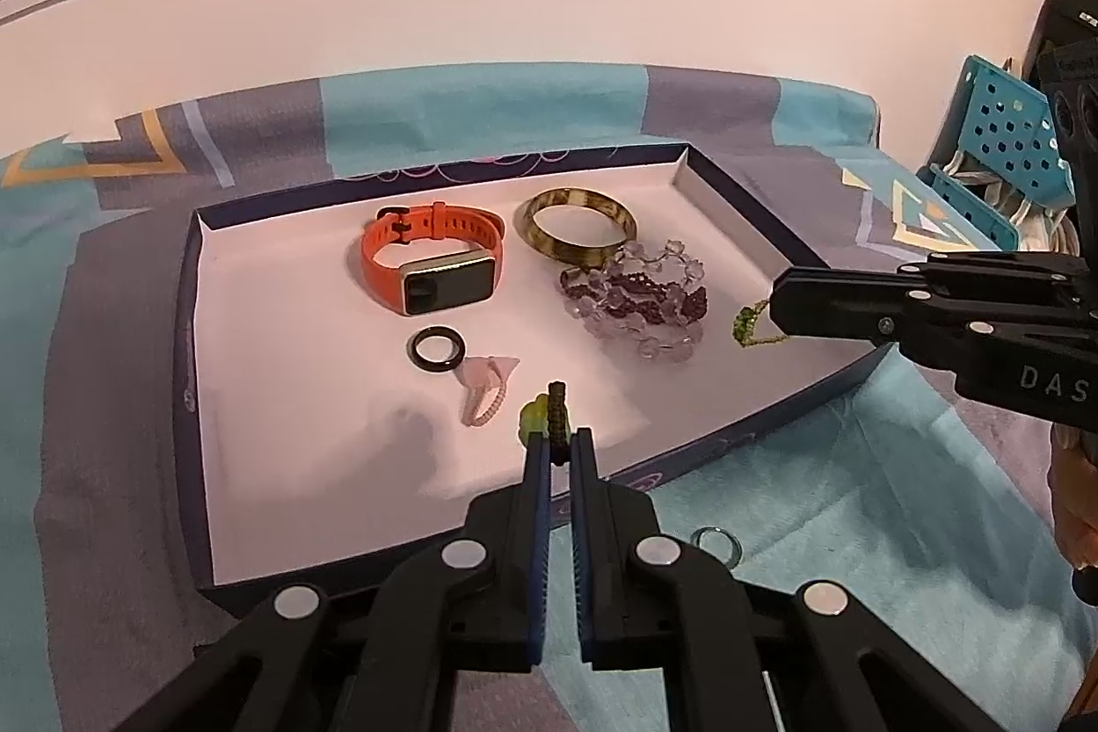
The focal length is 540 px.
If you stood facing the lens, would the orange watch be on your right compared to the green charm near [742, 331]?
yes
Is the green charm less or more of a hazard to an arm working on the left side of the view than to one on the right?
less
